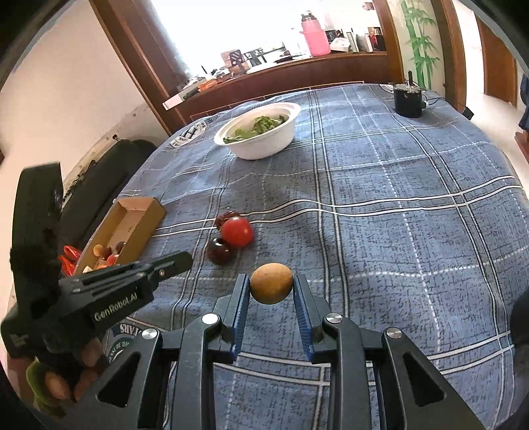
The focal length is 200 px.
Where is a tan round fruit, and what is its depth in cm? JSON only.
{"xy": [270, 282], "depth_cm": 11.3}
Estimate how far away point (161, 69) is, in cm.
85.1
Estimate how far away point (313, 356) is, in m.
0.07
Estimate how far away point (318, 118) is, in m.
0.35
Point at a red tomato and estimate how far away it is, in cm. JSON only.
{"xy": [237, 232], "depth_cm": 20.6}
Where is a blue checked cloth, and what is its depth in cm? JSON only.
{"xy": [401, 218], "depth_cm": 16.8}
